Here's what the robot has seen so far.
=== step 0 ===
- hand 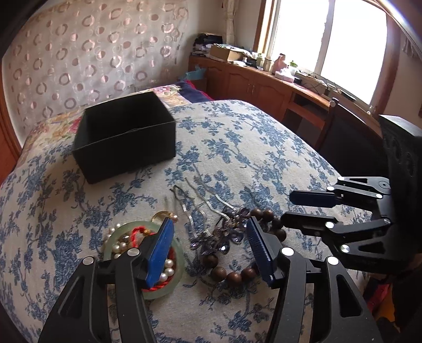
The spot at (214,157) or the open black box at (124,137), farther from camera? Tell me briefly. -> The spot at (214,157) is the farther one.
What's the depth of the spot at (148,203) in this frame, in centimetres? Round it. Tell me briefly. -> 17 cm.
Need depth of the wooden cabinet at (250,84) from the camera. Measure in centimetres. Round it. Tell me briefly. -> Estimated at 127 cm.
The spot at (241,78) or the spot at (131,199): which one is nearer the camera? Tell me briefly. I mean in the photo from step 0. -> That would be the spot at (131,199).
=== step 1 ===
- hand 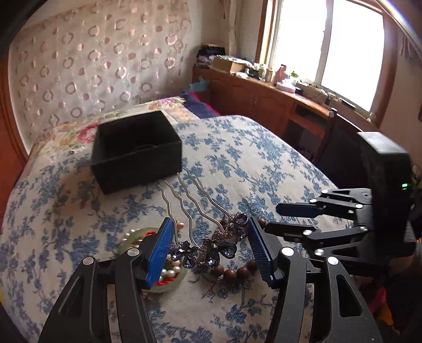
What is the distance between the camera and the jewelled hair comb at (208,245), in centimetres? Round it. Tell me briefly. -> Somewhere near 11 cm.
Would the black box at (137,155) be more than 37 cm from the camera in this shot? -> no
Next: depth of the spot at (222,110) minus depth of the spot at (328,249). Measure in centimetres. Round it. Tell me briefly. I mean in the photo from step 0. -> The spot at (222,110) is farther by 19 cm.
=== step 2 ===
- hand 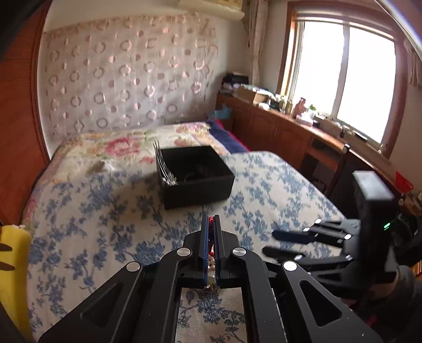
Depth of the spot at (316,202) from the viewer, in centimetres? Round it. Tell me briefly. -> Roughly 34 cm from the viewpoint.
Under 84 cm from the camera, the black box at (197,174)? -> yes
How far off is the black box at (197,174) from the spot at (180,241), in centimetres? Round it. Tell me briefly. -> Around 16 cm.
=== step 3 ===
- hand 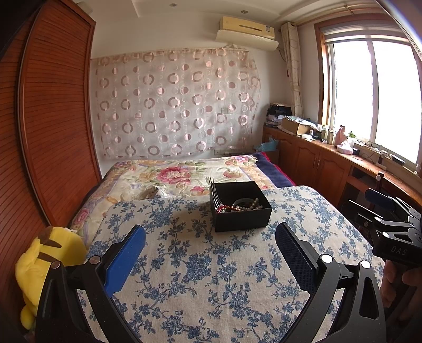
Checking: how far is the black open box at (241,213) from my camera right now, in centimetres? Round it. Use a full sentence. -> The camera is 33 cm from the black open box at (241,213).
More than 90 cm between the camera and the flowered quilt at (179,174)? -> yes
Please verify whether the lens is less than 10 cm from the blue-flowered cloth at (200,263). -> no
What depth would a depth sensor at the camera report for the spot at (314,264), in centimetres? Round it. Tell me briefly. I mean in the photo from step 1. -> The camera is 7 cm from the spot at (314,264).
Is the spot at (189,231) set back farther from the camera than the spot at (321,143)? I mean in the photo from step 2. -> no
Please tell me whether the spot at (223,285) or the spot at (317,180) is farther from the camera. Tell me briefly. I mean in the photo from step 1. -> My answer is the spot at (317,180).
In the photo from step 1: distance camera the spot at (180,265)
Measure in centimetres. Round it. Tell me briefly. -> Approximately 14 cm.
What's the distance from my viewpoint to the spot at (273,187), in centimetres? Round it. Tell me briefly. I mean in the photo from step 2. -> Approximately 37 cm.
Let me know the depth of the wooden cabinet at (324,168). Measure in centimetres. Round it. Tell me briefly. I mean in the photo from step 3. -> Around 127 cm.
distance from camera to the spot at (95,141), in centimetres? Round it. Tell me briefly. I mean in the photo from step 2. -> About 102 cm from the camera.
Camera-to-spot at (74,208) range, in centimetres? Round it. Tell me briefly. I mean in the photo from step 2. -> Around 23 cm.
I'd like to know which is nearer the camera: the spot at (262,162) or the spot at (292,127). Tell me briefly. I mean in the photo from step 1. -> The closer one is the spot at (262,162).
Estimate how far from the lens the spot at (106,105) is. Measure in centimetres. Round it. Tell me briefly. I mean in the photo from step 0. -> Roughly 21 cm.
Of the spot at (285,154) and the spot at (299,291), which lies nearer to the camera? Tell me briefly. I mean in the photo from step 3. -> The closer one is the spot at (299,291).
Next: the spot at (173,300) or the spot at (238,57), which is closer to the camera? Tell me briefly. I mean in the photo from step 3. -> The spot at (173,300) is closest.
